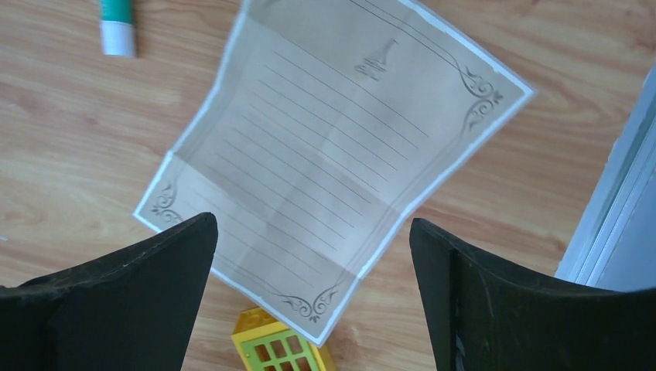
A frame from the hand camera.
depth of the point at (474, 119)
Don't use digits. -> nine inches
Say how far the letter at pixel (333, 148) is from the point at (406, 275). Don't use digits. -> five inches
Of the point at (431, 185) and the point at (138, 293), which sits deeper in the scene? -> the point at (431, 185)
distance from camera to the letter at pixel (333, 148)? Don't use digits. -> ten inches
Camera-wise, the point at (406, 275) or the point at (441, 275), which is closer? -> the point at (441, 275)
Estimate, in the real 3D scene, the distance from the point at (81, 202) to the point at (431, 185). Don't use digits. -> eleven inches
Please report the distance between the lens and the point at (199, 255). Don't use digits. -> five inches
